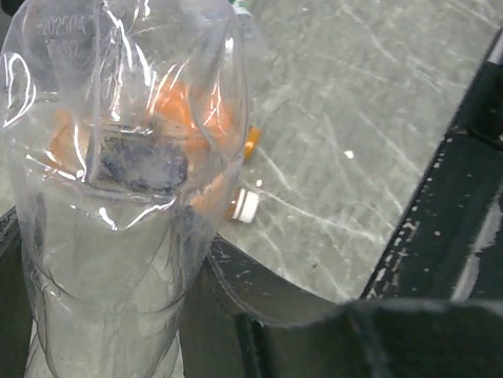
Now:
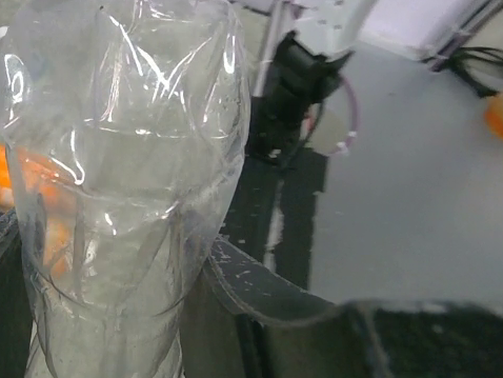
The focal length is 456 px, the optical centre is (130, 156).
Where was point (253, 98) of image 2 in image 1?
[487, 64]
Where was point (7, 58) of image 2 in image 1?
moved
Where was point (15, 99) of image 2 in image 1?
moved
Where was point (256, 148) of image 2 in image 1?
[477, 127]
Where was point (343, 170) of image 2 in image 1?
out of view
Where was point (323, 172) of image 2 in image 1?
out of view
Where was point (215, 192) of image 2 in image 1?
moved
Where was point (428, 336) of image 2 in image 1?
on the gripper
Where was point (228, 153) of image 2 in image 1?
moved
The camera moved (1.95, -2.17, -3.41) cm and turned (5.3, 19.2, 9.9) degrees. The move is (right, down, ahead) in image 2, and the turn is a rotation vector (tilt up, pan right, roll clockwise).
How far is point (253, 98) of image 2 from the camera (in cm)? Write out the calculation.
In image 1: (487, 64)
Lens distortion: too large to triangulate
Depth ≈ 67.3 cm
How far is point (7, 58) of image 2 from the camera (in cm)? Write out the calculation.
In image 1: it moved, so can't triangulate
Depth ≈ 9.1 cm
